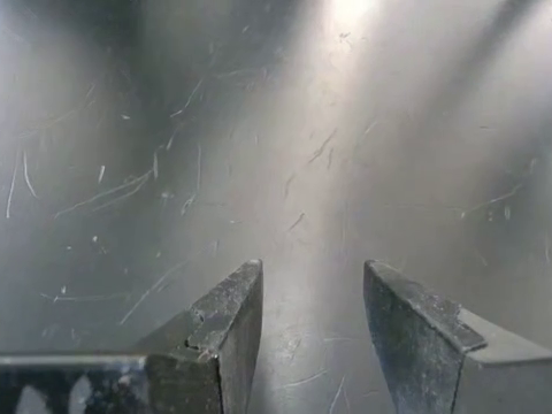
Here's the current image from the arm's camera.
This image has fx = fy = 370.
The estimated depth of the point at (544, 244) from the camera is 24.9 centimetres.
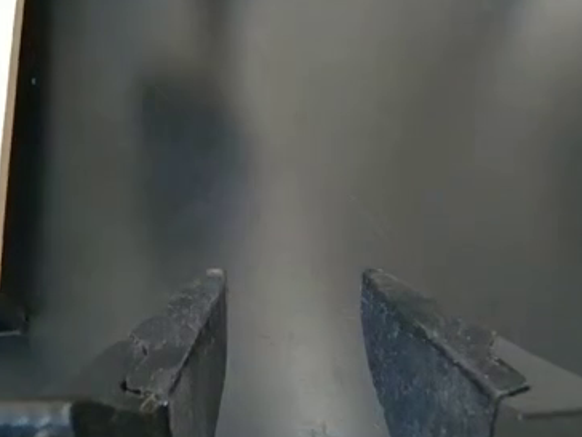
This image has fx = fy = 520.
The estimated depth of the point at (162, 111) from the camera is 30.5 centimetres.
